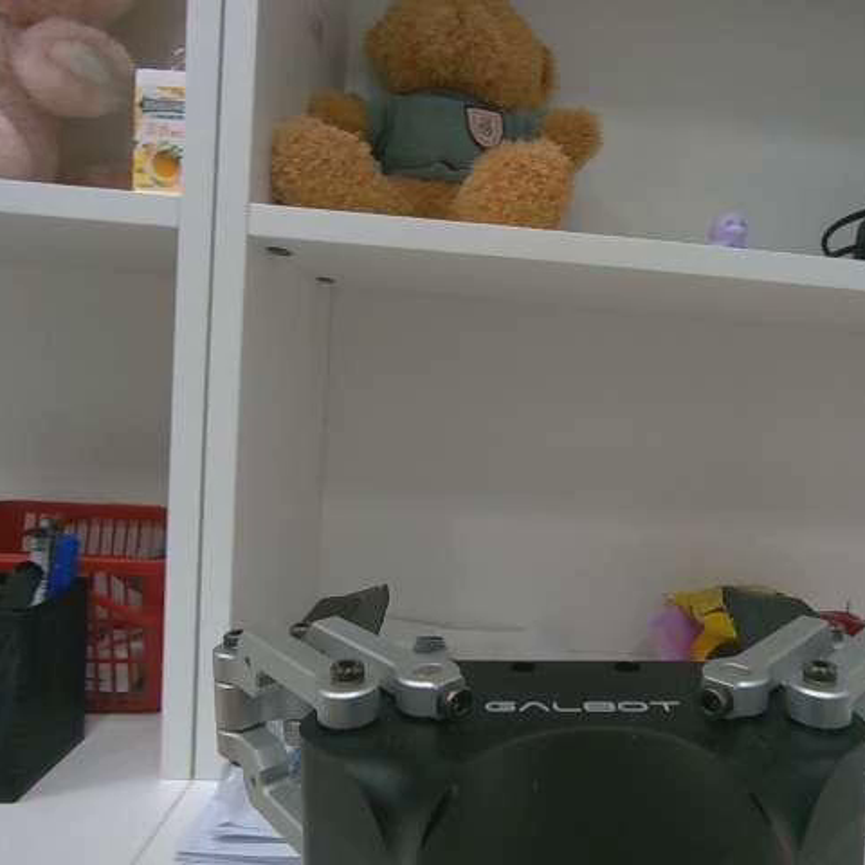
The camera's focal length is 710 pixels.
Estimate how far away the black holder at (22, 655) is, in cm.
40.7
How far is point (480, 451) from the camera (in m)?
0.655
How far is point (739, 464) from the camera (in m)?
0.672
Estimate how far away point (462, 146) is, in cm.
53.6
